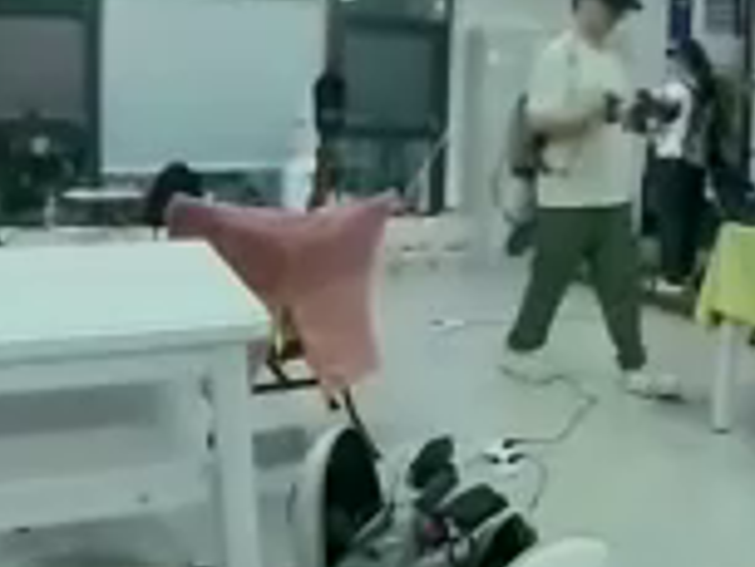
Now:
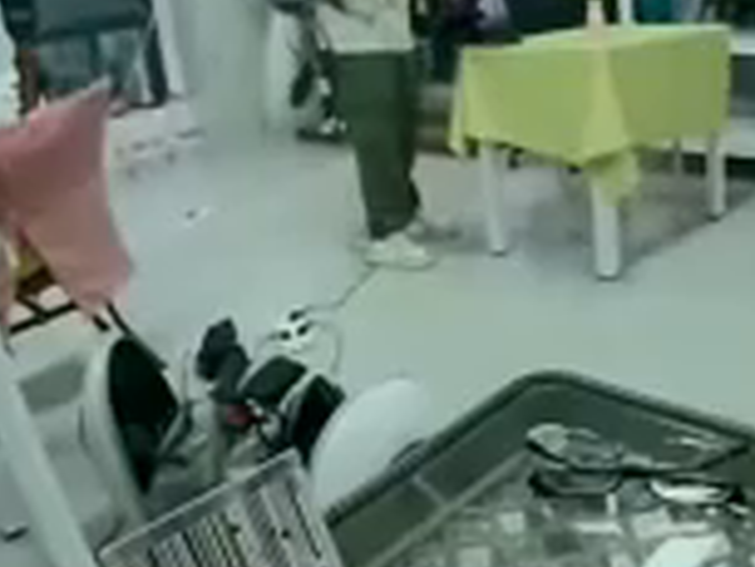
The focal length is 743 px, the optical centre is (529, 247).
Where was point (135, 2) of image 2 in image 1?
[432, 118]
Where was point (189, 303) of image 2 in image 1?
[418, 406]
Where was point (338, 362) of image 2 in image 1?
[537, 500]
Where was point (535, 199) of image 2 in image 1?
out of view
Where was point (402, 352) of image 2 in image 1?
[600, 509]
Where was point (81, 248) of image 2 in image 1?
[335, 334]
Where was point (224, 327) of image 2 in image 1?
[443, 443]
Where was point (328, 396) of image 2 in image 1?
[520, 536]
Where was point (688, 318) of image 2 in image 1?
out of view
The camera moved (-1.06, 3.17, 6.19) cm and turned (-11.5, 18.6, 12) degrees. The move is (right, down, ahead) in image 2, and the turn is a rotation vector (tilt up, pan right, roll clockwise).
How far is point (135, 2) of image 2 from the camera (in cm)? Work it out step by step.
Match in image 1: (432, 118)
Lens distortion: too large to triangulate
Estimated depth ≈ 467.8 cm
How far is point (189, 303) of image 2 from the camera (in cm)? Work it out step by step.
Match in image 1: (418, 406)
Lens distortion: too large to triangulate
Estimated depth ≈ 247.8 cm
